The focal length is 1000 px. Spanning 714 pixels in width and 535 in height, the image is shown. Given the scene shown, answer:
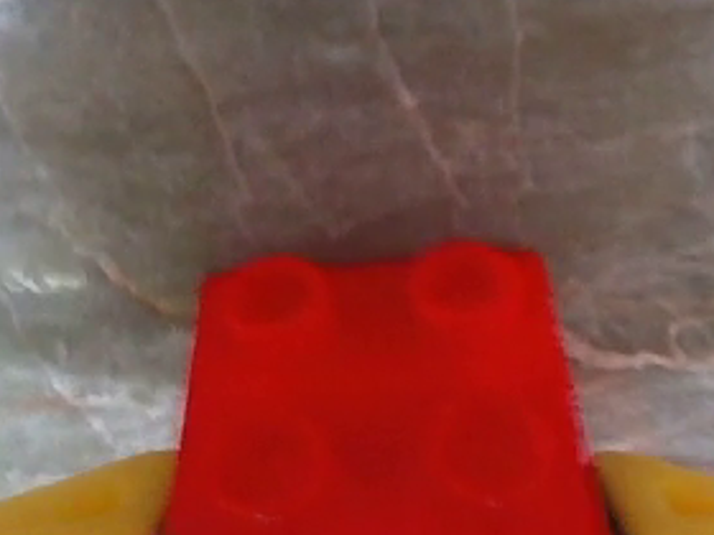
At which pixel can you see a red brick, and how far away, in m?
(381, 487), 0.076 m

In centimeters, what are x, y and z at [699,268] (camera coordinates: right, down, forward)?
(3.3, 0.0, 9.4)

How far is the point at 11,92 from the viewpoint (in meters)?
0.08

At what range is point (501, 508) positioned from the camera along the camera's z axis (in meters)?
0.07

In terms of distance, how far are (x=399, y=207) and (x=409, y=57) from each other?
0.051 ft

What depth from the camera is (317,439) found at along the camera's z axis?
0.08 m

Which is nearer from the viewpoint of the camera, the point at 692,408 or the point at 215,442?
the point at 215,442

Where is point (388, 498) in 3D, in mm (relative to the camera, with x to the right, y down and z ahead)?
(2, 17, 76)

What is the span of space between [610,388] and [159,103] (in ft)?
0.18

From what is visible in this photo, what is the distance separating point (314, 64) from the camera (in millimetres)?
78

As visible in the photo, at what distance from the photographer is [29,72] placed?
0.08 metres

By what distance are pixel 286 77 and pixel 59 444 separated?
0.176 feet

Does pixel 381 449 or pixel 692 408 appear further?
pixel 692 408

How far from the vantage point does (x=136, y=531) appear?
7.7cm

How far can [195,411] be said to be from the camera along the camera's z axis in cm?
8.2

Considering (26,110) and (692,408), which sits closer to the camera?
(26,110)

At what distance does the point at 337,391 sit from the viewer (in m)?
0.08
